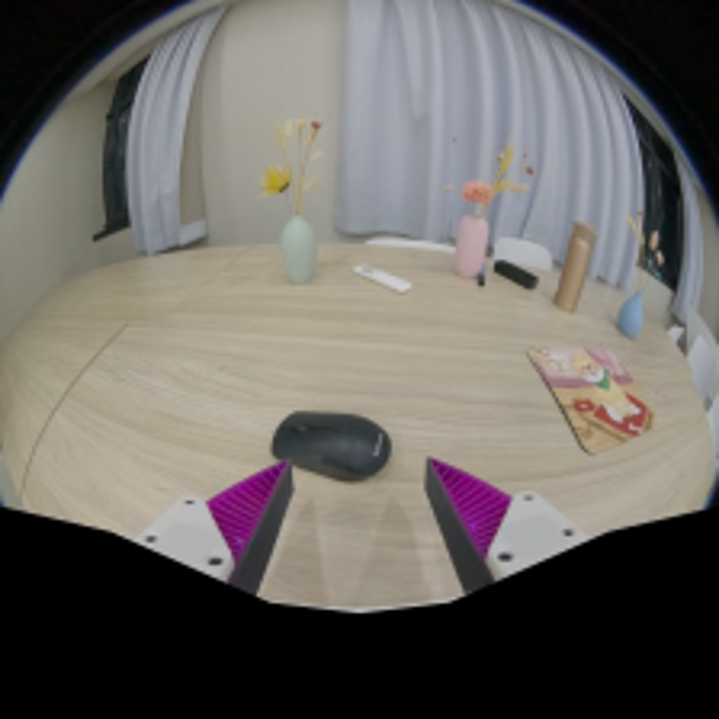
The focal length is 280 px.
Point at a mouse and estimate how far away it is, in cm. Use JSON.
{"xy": [345, 447], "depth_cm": 22.5}
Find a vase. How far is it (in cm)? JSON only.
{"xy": [296, 242], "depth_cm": 47.9}
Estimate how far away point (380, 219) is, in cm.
110.3
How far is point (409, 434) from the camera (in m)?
0.271
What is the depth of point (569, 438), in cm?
25.6
